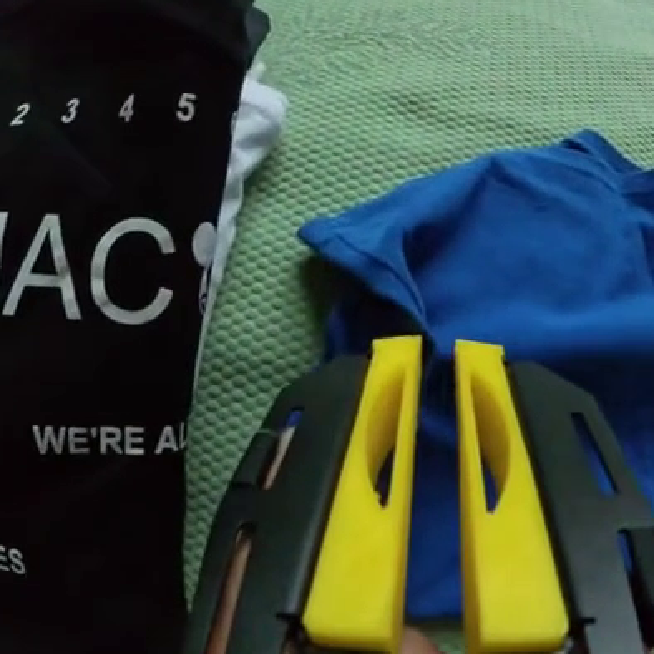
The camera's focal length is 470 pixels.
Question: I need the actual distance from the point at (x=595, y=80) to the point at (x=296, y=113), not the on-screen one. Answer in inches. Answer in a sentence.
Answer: Taking depth into account, the point at (x=595, y=80) and the point at (x=296, y=113) are 10.2 inches apart.

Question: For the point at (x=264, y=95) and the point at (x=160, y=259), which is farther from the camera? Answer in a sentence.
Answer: Of the point at (x=264, y=95) and the point at (x=160, y=259), the one with the larger depth is the point at (x=264, y=95).

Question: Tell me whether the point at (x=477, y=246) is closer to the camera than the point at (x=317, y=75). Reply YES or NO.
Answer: YES

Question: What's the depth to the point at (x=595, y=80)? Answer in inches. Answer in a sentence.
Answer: In camera coordinates, the point at (x=595, y=80) has a depth of 13.2 inches.

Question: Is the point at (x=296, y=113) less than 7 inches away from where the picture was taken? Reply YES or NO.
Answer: NO

